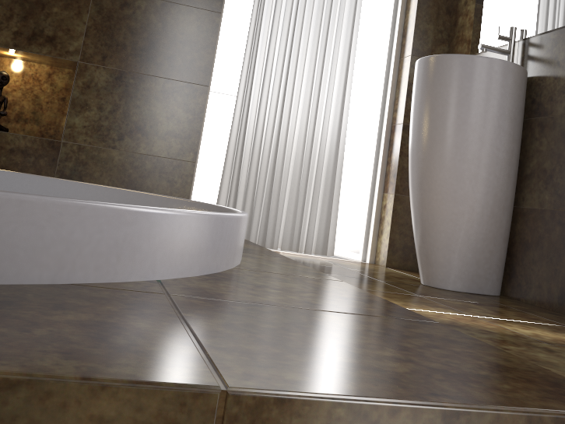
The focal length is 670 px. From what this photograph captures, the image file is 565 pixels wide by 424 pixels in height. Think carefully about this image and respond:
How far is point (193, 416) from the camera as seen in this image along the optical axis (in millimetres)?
433

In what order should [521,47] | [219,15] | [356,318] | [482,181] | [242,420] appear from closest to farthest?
[242,420] → [356,318] → [482,181] → [521,47] → [219,15]

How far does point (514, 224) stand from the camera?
2.73m

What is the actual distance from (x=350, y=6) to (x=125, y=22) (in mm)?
1090

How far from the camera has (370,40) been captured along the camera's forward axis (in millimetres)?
3736

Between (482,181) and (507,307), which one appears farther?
(482,181)

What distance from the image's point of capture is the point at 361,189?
144 inches

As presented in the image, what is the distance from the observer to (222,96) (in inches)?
221

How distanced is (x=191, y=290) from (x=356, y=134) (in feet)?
9.99

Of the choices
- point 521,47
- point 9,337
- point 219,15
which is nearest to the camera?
point 9,337

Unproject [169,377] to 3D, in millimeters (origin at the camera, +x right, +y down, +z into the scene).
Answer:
(-69, 99, 442)

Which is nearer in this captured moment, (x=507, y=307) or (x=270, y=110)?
(x=507, y=307)

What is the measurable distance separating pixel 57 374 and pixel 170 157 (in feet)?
8.85

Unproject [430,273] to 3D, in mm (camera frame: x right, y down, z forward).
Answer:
(574, 230, 2682)

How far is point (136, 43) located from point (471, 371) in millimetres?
2685

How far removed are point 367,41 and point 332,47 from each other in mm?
616

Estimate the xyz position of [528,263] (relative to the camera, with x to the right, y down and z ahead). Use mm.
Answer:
(939, 189, 2626)

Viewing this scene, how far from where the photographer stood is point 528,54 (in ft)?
8.96

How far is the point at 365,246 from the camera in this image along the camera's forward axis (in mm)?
3552

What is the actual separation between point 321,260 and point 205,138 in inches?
103

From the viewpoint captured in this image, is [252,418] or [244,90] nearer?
[252,418]

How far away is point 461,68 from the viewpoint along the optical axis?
2.53 metres

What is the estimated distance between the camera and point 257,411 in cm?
44
